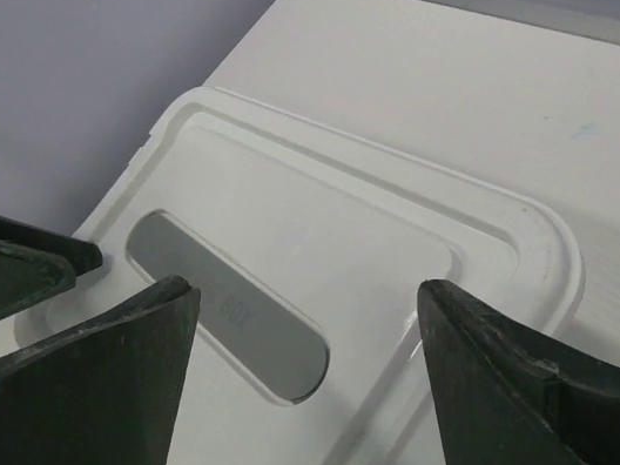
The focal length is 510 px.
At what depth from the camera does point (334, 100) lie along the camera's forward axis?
0.506 meters

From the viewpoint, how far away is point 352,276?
216 mm

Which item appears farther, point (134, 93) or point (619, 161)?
point (134, 93)

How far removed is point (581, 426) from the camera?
6.1cm

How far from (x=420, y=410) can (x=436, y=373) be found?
0.171 ft

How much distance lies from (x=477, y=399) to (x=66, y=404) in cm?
7.2

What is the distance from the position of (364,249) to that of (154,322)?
0.407 ft

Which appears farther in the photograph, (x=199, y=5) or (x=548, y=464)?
(x=199, y=5)

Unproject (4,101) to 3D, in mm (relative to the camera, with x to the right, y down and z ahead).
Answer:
(-337, -145, 555)

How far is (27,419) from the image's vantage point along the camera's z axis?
0.063 metres

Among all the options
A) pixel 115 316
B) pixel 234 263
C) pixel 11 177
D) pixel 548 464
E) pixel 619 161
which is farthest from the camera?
pixel 11 177

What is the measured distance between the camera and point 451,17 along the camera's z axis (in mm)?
478

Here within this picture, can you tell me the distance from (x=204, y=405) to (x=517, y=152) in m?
0.288

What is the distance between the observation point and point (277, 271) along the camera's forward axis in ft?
0.784

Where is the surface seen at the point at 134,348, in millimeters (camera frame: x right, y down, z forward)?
(-34, 23, 99)

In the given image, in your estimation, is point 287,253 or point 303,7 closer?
point 287,253

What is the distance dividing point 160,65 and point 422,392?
0.579 metres

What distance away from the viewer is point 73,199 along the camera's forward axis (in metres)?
0.647

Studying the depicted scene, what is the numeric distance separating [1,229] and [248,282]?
0.150 m

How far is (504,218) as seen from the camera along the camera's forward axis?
0.191 meters

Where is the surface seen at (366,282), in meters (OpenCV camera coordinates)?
(0.024, 0.021, 0.211)

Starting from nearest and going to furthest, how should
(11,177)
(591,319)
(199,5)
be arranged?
1. (591,319)
2. (11,177)
3. (199,5)

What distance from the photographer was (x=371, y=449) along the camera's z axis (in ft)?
0.586
